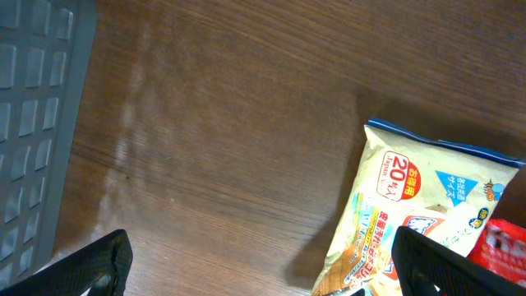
(1) If the photo were flipped horizontally, which side would the yellow snack bag at (430, 184) be on, right or left?
(1) right
(2) left
Solution: 2
(2) If the photo were mistakenly rotated 180 degrees and then flipped left-to-right, which side of centre would the red candy bag at (497, 254) be on, left or right?
(1) right
(2) left
Solution: 1
(3) Which side of the image, left or right, is nearer to the red candy bag at (497, 254)?
(1) right
(2) left
Solution: 1
